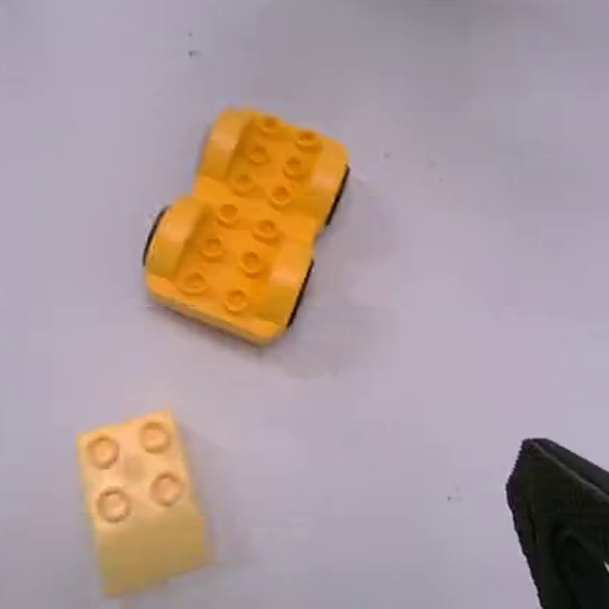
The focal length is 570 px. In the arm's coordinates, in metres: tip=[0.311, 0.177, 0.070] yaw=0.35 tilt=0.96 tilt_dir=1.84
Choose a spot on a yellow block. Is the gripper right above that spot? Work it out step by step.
Yellow block: at (148, 537)
Going straight down, the gripper lands at: (211, 522)
Gap right in the image: about -0.018 m
Gap up in the image: about -0.004 m
Image right, in the arm's axes = (cos(yaw), sin(yaw)) = (cos(0.35), sin(0.35)) = (0.939, 0.343)
Image up, in the arm's axes = (-sin(yaw), cos(yaw)) = (-0.343, 0.939)
Move = gap right * image right + gap up * image up = -0.018 * (0.939, 0.343) + (-0.004) * (-0.343, 0.939) = (-0.016, -0.010) m
New position = tip + move = (0.311, 0.177) + (-0.016, -0.010) = (0.295, 0.167) m
Distance to move = sqrt((-0.016)^2 + (-0.010)^2) = 0.019 m
Lined up (within 0.02 m)? 0.019 < 0.02, so yes
